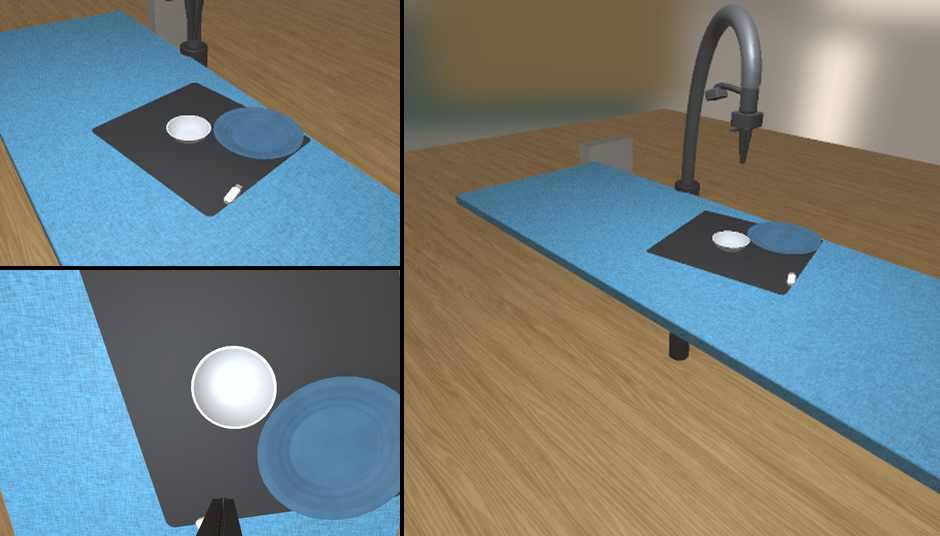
* **the bowl near (x=234, y=387) distance along gripper axis (centimetres):** 23
